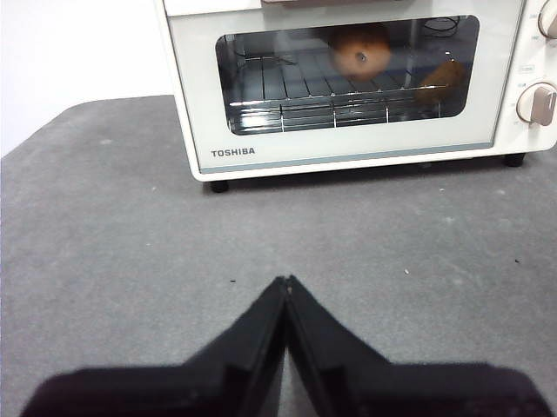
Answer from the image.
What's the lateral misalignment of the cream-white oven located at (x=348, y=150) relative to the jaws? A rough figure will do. right: 6 centimetres
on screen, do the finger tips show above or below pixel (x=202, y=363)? above
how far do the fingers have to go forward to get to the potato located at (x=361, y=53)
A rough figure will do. roughly 26 centimetres
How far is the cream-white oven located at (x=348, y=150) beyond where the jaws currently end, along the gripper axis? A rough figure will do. roughly 28 centimetres
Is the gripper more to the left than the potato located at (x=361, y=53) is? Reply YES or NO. YES
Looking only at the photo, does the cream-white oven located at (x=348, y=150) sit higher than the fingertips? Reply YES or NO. YES
